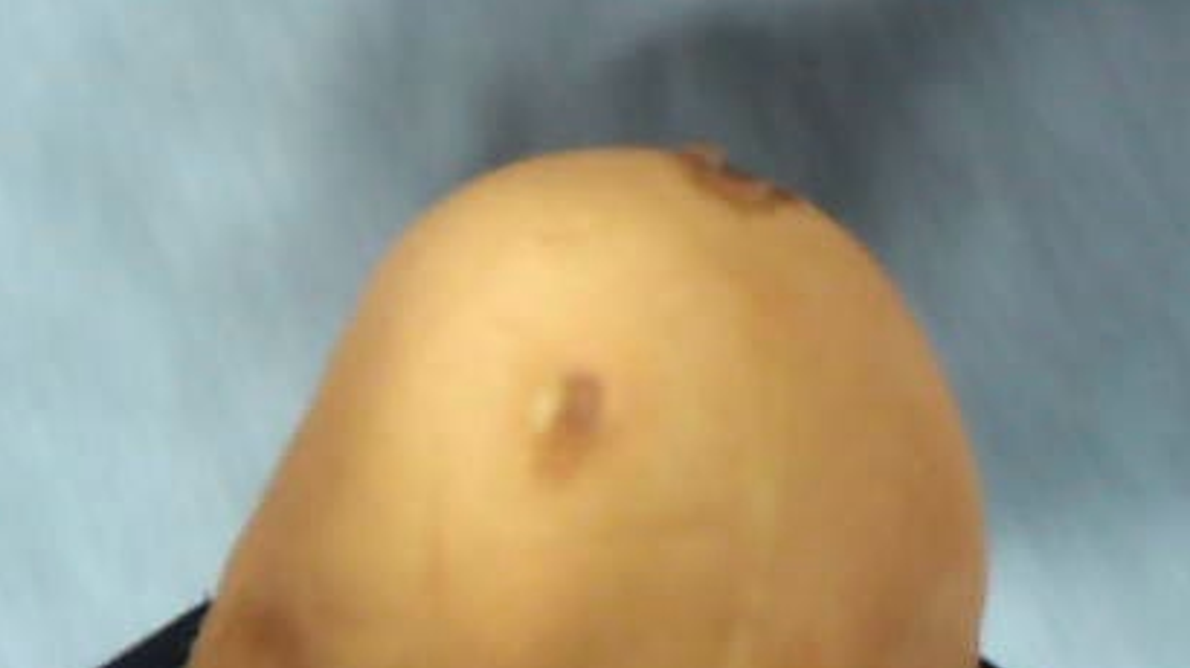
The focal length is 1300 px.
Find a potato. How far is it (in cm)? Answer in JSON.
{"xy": [584, 660], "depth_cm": 7.7}
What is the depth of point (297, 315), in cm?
14.4
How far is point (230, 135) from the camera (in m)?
0.137
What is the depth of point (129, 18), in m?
0.133
